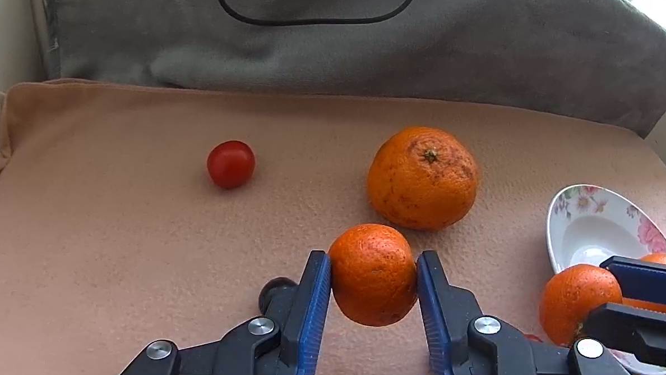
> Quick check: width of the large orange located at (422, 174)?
The large orange located at (422, 174) is approximately 6.9 cm in width.
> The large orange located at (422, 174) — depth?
Relative to the camera, the large orange located at (422, 174) sits at a depth of 20.1 cm.
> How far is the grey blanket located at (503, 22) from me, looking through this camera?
In camera coordinates, the grey blanket located at (503, 22) has a depth of 27.0 cm.
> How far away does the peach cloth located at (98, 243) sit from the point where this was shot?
The peach cloth located at (98, 243) is at a depth of 15.9 cm.
